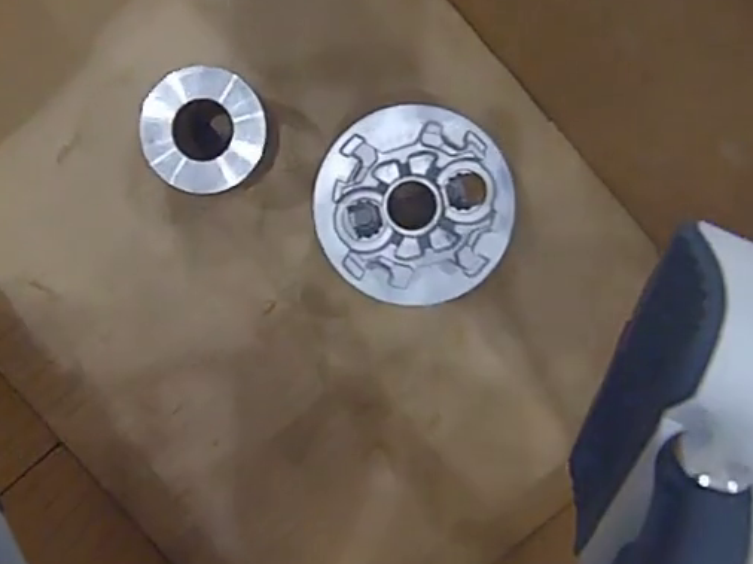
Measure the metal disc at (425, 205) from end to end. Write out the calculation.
True span ≈ 6.1 cm
Opposite edges: (313, 205), (514, 205)
Apparent span = 514 − 313 = 201 px
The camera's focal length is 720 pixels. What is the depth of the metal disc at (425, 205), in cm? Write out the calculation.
Distance = focal length × true span ÷ apparent span = 720 × 6.1 ÷ 201 = 21.9 cm
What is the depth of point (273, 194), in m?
0.269
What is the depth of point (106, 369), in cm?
27.5
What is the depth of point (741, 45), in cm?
13.1
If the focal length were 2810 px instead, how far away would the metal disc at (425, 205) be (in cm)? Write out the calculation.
Distance = focal length × true span ÷ apparent span = 2810 × 6.1 ÷ 201 = 85.3 cm
